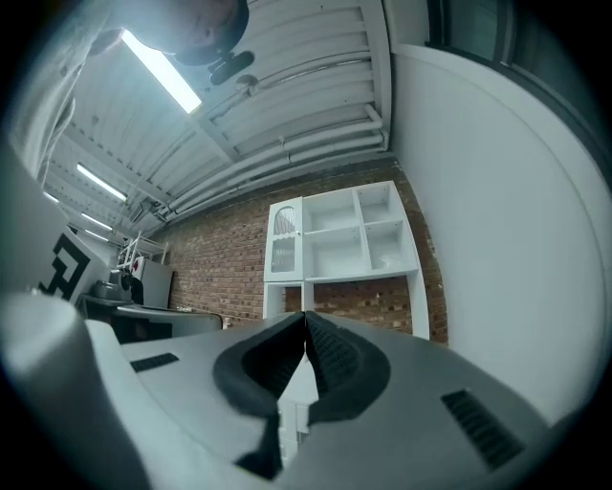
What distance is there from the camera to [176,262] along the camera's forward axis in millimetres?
1970

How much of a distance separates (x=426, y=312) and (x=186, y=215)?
139.06 inches

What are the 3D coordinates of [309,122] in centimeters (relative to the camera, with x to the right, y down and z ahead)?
(4.5, -134.3, 134.2)

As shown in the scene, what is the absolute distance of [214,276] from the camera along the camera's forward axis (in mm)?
1551

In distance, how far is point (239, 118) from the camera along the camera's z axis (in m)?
1.236

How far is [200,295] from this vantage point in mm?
1532

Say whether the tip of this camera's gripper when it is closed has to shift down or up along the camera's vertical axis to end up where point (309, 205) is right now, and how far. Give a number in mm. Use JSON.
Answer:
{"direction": "up", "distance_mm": 363}

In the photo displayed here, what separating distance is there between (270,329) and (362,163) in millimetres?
1786

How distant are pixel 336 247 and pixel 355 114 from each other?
147.4 centimetres

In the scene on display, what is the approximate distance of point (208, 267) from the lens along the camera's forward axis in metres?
1.635

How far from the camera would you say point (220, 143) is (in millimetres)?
1374

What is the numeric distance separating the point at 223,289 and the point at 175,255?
1.548 m

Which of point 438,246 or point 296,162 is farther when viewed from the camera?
point 296,162

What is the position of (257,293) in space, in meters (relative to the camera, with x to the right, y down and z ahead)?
(-0.449, 0.478, 1.289)

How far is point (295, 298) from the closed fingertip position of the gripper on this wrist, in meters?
1.126

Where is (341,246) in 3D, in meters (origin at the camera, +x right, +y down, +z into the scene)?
(0.287, 0.030, 1.117)

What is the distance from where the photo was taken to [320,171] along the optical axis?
1.585m

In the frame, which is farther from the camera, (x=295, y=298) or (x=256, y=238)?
(x=256, y=238)

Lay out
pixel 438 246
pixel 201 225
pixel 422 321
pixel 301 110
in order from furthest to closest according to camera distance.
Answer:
pixel 201 225, pixel 301 110, pixel 438 246, pixel 422 321

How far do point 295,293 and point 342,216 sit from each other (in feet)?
2.492

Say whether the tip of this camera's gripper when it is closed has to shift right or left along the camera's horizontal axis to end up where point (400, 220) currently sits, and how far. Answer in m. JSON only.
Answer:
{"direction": "right", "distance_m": 0.600}

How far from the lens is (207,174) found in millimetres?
1925

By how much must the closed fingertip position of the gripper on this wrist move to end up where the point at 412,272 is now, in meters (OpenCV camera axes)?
(0.657, 0.127, 0.647)

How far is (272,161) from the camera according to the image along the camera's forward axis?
149.2cm

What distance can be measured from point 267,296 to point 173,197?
3095mm

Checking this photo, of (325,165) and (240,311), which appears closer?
(240,311)

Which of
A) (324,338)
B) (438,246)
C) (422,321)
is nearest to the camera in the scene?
(324,338)
